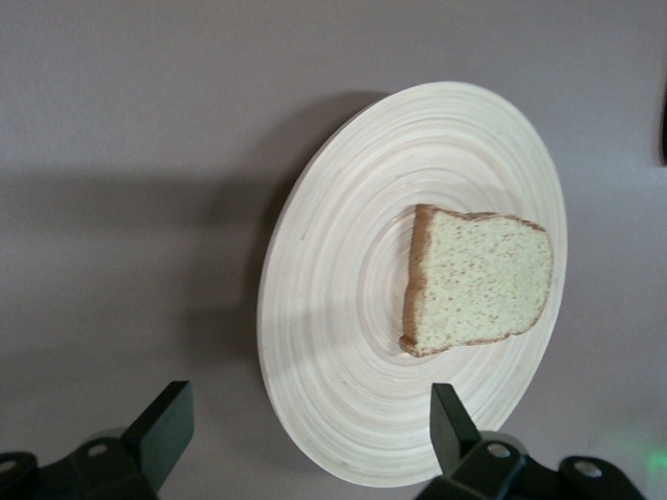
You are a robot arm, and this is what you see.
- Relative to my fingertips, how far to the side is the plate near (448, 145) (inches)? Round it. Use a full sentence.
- To line the gripper up with the plate near (448, 145), it needs to move 4 in right.
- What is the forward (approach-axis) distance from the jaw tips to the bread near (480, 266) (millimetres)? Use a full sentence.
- In the gripper's forward direction, the gap from the tips to the bread near (480, 266) measures 173 mm.
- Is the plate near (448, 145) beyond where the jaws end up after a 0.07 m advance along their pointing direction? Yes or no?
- yes
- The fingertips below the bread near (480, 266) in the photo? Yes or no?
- Yes.
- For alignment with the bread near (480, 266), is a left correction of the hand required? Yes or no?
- no
